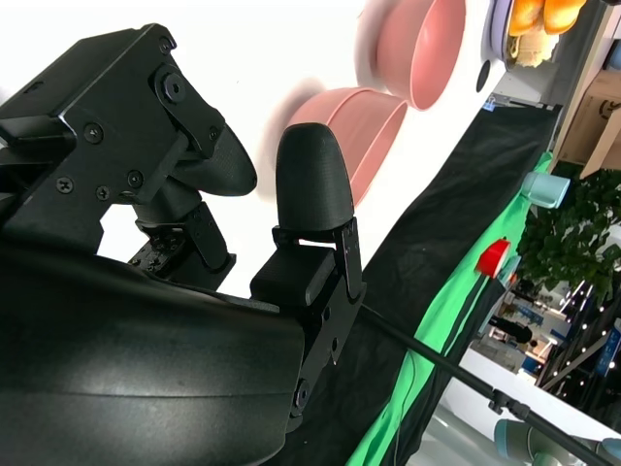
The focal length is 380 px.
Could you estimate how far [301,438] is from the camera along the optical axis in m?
0.813

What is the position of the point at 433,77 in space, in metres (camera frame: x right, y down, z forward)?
(0.134, -0.177, 0.425)

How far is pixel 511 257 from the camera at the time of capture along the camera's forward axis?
1226 millimetres

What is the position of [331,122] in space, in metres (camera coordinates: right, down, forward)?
(0.014, -0.086, 0.292)

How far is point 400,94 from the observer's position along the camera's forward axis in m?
0.377

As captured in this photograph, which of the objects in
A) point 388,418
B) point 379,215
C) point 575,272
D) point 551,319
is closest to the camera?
point 379,215

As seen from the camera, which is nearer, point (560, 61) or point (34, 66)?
point (34, 66)

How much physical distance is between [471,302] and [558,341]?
17.404ft

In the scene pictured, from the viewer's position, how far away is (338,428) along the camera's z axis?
805 millimetres

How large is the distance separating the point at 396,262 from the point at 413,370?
0.247 metres

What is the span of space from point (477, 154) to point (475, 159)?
0.013 m

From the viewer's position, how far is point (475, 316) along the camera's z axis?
4.292 ft

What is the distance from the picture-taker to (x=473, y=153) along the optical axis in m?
0.935

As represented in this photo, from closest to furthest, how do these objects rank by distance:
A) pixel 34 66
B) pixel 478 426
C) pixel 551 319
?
pixel 34 66, pixel 478 426, pixel 551 319

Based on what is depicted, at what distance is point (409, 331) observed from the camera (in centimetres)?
84.8

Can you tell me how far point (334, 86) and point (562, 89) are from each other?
165.8cm

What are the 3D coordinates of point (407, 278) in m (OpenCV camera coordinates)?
(0.221, 0.100, 0.903)

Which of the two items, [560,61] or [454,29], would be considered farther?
[560,61]

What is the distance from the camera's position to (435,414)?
1.633 meters

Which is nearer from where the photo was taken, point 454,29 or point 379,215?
point 454,29

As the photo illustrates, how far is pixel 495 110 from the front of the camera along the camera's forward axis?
964 mm

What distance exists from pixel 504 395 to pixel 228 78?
746 mm

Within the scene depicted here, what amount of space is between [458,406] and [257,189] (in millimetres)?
1745
